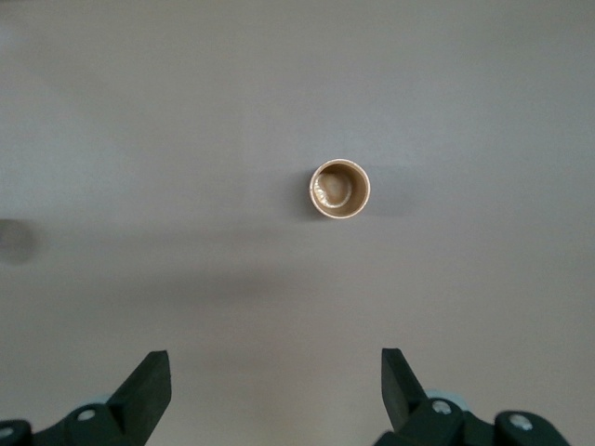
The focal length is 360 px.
Operator: For the log: distance between point column 99, row 279 and point column 138, row 212? Measure in cm.
Robot: 14.1 cm
Operator: How far off is point column 99, row 279 from whoever took this picture? Measure in cm.
Robot: 62.7 cm
Operator: From where this photo was taken, how far away is point column 138, row 212? Measure in cm.
Robot: 61.4 cm
Operator: For this image, determine the depth of point column 215, row 177. Measure in cm.
Robot: 60.6 cm
Operator: Depth of point column 198, row 292 from the viewer? Measure in cm.
Robot: 62.7 cm
Operator: Please report the distance between the lens and point column 424, row 22. Measure in cm.
Robot: 57.0 cm
Operator: Estimate the distance between the camera and point column 471, row 179. Measure in cm.
Robot: 59.7 cm
